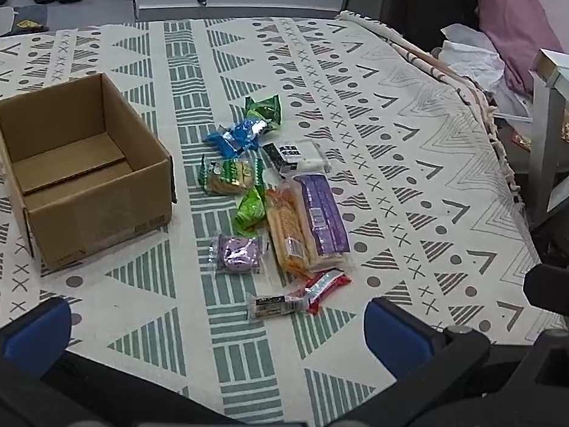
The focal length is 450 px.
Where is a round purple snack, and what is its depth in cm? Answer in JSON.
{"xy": [239, 255], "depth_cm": 46.0}
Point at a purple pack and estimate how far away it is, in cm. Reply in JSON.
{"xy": [321, 214], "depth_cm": 48.1}
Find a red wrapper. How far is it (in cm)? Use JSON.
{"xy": [324, 288], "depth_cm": 44.7}
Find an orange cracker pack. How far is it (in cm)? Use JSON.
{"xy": [287, 232], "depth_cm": 46.5}
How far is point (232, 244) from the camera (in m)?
0.47
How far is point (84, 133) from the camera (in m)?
0.57
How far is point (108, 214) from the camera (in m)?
0.42
